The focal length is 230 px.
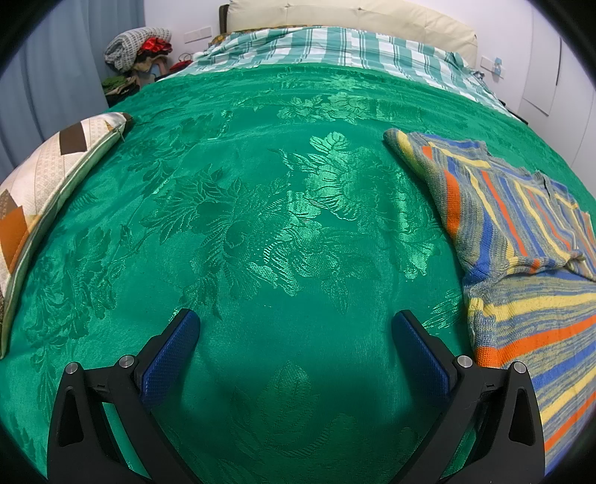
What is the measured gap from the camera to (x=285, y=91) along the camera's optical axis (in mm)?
300

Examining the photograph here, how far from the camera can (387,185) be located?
14.4cm

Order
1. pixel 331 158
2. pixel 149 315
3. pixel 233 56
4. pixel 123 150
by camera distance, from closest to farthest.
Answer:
1. pixel 149 315
2. pixel 331 158
3. pixel 123 150
4. pixel 233 56

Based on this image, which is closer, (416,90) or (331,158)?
(331,158)

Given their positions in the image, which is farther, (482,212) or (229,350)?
(482,212)

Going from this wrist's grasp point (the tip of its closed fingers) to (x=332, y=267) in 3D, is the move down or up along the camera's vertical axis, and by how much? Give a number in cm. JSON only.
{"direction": "up", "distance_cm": 2.5}

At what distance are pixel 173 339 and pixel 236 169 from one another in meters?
0.12

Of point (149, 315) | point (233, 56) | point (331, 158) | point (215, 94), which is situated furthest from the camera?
point (233, 56)

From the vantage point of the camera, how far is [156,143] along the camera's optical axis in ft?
0.68

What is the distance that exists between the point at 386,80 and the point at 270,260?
560mm

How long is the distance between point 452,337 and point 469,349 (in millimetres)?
13

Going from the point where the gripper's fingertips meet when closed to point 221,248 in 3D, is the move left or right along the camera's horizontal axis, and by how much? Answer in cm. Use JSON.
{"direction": "left", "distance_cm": 3.8}

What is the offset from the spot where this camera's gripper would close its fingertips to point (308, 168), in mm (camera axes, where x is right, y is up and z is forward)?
(10, 90, 26)

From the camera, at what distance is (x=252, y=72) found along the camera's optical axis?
0.47 meters

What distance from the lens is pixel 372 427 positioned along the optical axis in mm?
62

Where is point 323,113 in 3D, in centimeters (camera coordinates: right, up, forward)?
(3.2, 14.9, 22.6)

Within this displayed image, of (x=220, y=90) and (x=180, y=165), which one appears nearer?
(x=180, y=165)

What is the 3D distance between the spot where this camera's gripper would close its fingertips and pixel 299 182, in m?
0.08

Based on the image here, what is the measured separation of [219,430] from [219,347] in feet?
0.11

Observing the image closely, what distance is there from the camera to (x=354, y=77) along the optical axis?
40.6 centimetres

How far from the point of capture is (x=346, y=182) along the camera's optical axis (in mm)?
145

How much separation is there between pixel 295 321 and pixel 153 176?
16.7cm

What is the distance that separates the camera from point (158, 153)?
0.622ft

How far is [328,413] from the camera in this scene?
0.221 feet

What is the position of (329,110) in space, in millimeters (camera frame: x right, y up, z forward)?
(40, 160, 235)

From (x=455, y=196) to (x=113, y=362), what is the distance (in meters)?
0.21

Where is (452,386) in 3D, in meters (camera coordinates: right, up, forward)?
(0.050, -0.044, 0.050)
